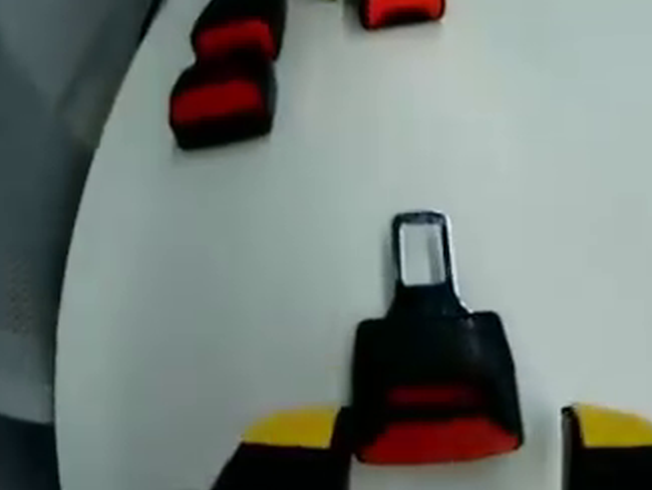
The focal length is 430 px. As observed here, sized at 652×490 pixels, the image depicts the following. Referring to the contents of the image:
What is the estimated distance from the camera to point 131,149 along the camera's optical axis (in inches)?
8.61

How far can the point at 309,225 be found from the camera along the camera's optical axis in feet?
0.572

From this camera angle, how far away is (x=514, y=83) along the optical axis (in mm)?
190

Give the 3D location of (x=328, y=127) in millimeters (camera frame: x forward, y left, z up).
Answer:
(197, 0, 55)

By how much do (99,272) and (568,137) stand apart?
0.235 m

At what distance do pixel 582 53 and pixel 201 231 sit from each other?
0.746 ft

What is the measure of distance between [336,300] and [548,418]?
0.290ft

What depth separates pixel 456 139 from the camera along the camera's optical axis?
18.1cm

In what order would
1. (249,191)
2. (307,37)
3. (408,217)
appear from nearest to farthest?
(408,217), (249,191), (307,37)

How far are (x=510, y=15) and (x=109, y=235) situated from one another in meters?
0.262

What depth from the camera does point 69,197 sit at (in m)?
0.233

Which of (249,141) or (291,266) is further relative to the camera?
(249,141)

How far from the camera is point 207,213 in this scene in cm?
18.8

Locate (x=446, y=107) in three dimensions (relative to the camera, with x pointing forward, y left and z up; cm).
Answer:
(19.0, -5.6, 6.6)

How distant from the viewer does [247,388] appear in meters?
0.150

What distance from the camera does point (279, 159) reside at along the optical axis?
19.3cm

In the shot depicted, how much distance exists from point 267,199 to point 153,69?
0.489ft

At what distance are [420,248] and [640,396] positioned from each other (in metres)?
0.102

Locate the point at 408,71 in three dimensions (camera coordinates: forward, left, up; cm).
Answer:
(20.6, -4.0, 9.1)

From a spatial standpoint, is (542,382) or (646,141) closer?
(542,382)

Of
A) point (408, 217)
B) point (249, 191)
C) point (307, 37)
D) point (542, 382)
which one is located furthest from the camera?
point (307, 37)

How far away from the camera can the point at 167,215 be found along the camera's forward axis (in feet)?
0.631

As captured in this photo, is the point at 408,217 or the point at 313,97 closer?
the point at 408,217
